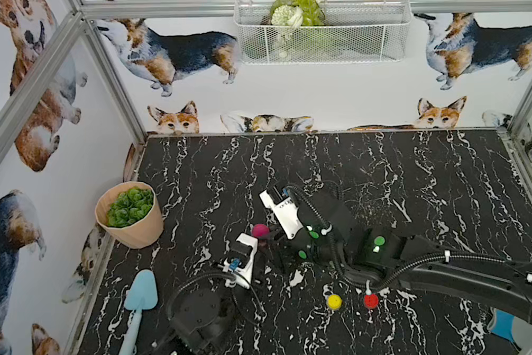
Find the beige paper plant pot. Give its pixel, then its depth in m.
(137, 234), 0.905 m
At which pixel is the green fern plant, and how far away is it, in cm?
(301, 5), 84.0 cm
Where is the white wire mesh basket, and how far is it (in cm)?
(375, 27), 86.3 cm
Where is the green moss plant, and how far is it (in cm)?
(131, 204), 92.7 cm
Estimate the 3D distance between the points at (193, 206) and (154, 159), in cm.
23.4
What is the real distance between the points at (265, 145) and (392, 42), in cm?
48.0
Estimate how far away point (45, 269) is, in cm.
72.4
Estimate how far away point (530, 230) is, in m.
1.02
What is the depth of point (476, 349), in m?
0.83
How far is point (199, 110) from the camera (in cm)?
124.0
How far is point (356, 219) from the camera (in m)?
1.04
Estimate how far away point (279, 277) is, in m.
0.94
